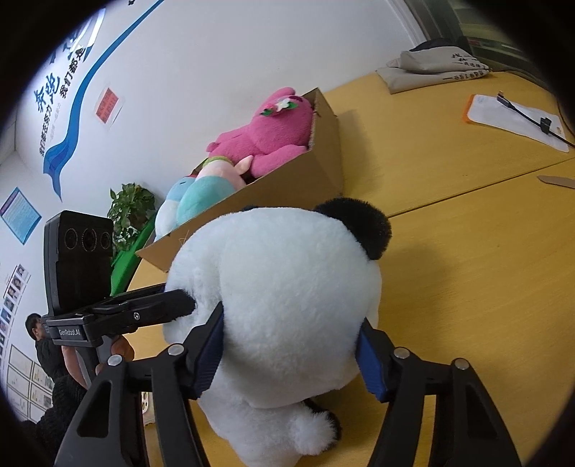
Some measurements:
Q: Between the point at x=300, y=176 and the point at x=431, y=93, what's closest to the camera? Tell me briefly.
A: The point at x=300, y=176.
Q: Between the point at x=328, y=360 and the point at x=161, y=358, what's closest to the camera? Tell me briefly.
A: The point at x=161, y=358.
Q: Between the point at x=109, y=217 and the point at x=228, y=248, what's closest to the camera? Tell me briefly.
A: The point at x=228, y=248.
Q: How far off is the point at x=344, y=429 from whoever took this picture? Tell me briefly.
A: About 11.1 centimetres.
